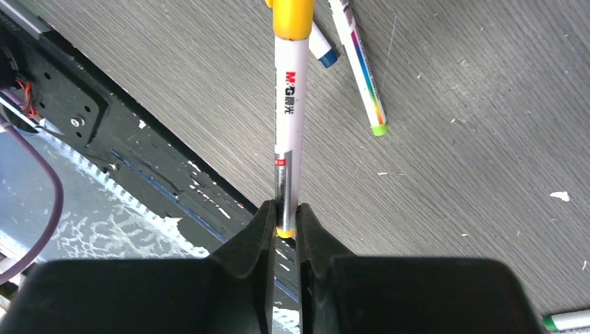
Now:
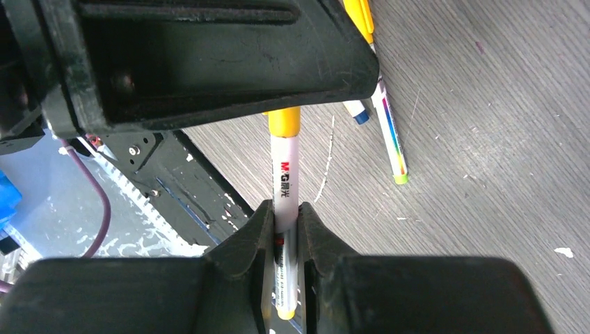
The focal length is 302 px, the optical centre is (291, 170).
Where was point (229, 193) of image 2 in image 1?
[193, 160]
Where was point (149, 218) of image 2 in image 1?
[115, 194]
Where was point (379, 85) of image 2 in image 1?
[346, 15]
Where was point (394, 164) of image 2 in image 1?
[371, 113]
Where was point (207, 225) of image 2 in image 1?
[176, 196]
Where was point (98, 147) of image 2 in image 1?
[39, 121]
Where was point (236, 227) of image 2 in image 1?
[207, 197]
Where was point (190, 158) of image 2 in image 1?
[142, 124]
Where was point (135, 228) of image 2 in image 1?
[102, 205]
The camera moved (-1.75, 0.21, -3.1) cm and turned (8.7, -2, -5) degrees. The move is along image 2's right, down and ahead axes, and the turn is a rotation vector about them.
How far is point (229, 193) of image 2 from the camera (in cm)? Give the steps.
Match in image 1: (193, 160)
Lens distortion: small
With the camera's turn undone = (193, 160) rotated by (-8.7, 2, 5) degrees = (203, 198)
Shift in x = 203 - 229 = -26 px
Pixels from centre = 203 - 291 = -88 px
Depth = (focal length * move right - pixels from centre * move ahead) / shift = (302 * (-1.75) - (-88) * (-3.1)) / (-26) = (-528.5 - 272.8) / (-26) = -801.3 / (-26) = 30.8 cm
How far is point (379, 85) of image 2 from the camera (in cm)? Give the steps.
Match in image 1: (346, 15)
Lens distortion: small
With the camera's turn undone = (346, 15) rotated by (-8.7, 2, 5) degrees = (364, 74)
Shift in x = 364 - 379 = -15 px
Pixels from centre = 364 - 291 = 73 px
Depth = (focal length * move right - pixels from centre * move ahead) / shift = (302 * (-1.75) - 73 * (-3.1)) / (-15) = (-528.5 - (-226.3)) / (-15) = -302.2 / (-15) = 20.1 cm
